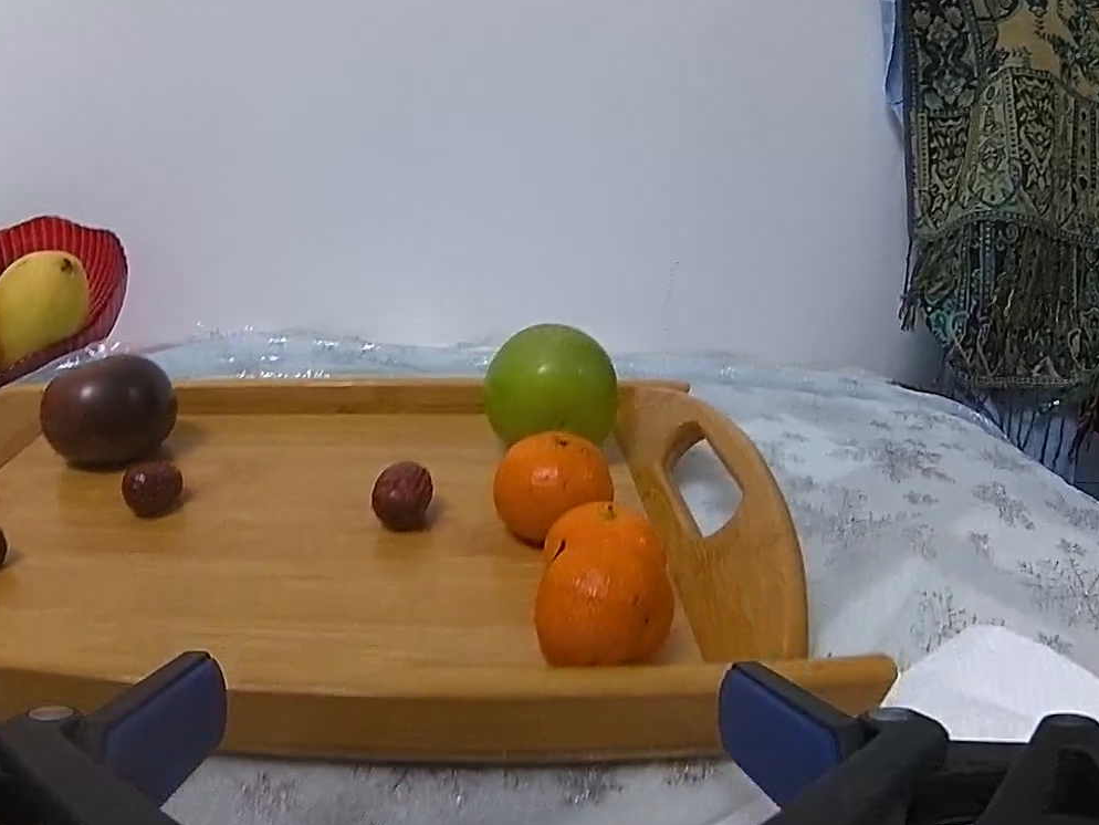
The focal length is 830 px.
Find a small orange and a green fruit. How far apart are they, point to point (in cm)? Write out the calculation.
Small orange: pixel (548, 474), depth ≈ 27.6 cm
Green fruit: pixel (548, 379), depth ≈ 33.2 cm
Gap in the image plane ≈ 3.8 cm
Depth gap = 33.2 - 27.6 = 5.6 cm
Distance = √(gap in the image plane² + depth gap²) = √(3.8² + 5.6²) = 6.8 cm
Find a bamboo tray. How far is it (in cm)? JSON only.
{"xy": [358, 639], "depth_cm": 23.5}
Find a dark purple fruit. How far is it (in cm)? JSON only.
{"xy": [112, 410], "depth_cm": 33.6}
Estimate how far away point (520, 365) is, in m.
0.338
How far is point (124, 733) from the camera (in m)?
0.095
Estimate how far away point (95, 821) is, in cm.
6.5
